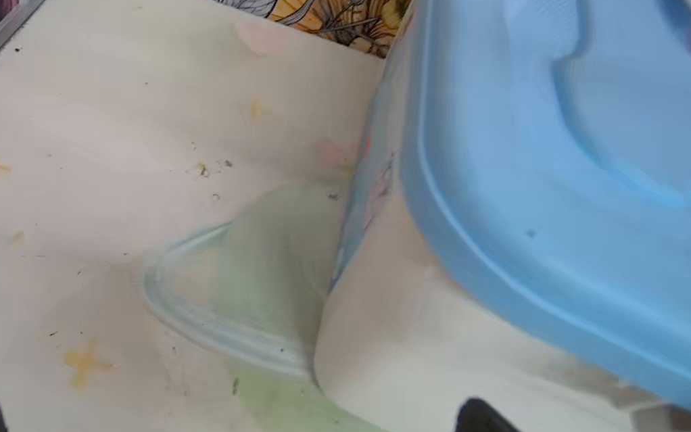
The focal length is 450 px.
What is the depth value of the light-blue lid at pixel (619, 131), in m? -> Roughly 0.152 m.
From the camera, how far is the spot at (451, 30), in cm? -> Roughly 15.1 cm.
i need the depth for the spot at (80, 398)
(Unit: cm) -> Roughly 20.6 cm.
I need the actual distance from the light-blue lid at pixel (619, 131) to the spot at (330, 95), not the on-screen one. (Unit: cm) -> Roughly 26.9 cm.
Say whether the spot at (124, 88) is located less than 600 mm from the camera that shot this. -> Yes.
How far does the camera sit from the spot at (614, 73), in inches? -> Roughly 6.8 in.
